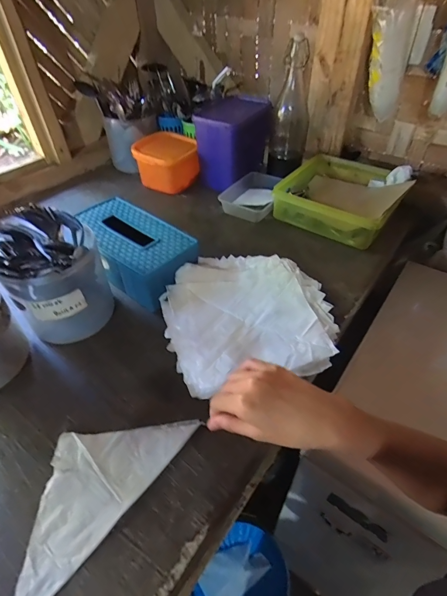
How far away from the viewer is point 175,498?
37.0cm

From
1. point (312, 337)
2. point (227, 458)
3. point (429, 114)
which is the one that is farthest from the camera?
point (429, 114)

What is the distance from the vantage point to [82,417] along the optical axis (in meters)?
0.44

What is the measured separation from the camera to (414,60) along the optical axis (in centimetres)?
72.1

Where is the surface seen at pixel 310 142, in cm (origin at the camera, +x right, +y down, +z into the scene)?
(22.8, -40.9, 88.5)

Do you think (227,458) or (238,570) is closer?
(227,458)

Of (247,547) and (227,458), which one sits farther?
(247,547)

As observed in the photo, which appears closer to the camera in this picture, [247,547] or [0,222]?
[0,222]

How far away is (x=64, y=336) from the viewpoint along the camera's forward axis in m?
0.52

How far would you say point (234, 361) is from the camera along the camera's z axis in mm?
433

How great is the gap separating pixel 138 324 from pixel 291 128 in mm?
587

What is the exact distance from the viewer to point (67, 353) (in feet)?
1.68

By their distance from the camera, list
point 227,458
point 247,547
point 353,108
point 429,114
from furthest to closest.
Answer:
point 247,547 → point 353,108 → point 429,114 → point 227,458

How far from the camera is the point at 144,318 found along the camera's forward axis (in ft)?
1.80

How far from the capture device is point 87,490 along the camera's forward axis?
1.223 feet

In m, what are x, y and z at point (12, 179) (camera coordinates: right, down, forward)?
(-0.508, -0.285, 0.810)

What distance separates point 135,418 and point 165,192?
596 millimetres

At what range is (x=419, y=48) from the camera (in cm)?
70.9

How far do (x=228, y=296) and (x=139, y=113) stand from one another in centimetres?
58.1

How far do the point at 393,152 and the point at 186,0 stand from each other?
0.71 meters

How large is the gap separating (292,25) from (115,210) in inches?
25.15

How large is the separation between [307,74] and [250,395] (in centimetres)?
81.8

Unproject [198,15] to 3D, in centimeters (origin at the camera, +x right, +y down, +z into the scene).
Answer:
(-7.0, -79.1, 94.0)
